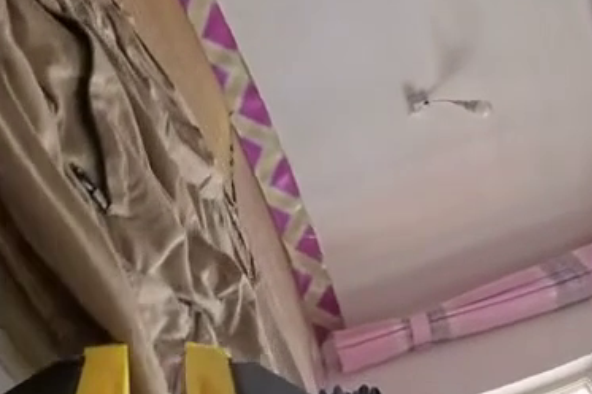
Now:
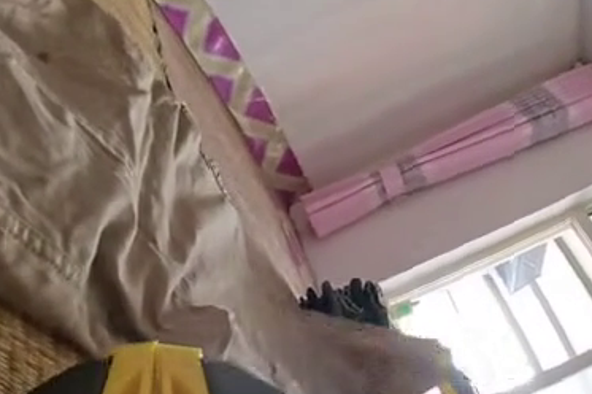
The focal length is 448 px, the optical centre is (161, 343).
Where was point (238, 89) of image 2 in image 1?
[294, 224]
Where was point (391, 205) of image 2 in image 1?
[416, 351]
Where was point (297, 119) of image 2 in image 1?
[341, 261]
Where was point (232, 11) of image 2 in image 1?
[298, 153]
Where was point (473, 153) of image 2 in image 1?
[499, 310]
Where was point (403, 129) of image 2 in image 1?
[438, 283]
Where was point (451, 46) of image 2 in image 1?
[490, 209]
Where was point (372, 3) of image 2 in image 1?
[422, 164]
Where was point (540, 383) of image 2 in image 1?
out of view
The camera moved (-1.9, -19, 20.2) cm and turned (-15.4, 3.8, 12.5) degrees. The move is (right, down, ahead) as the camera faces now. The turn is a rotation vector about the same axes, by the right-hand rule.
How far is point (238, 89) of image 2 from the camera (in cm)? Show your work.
In image 1: (294, 224)
Lens distortion: too large to triangulate
Depth ≈ 243.0 cm
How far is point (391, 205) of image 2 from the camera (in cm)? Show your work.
In image 1: (416, 351)
Lens distortion: too large to triangulate
Depth ≈ 282.5 cm
